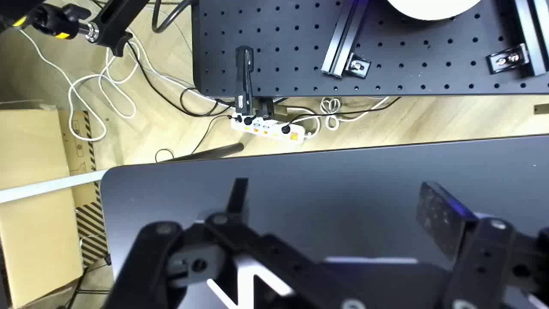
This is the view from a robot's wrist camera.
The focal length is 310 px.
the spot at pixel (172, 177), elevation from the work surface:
0.0 centimeters
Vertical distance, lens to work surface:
54.1 centimeters
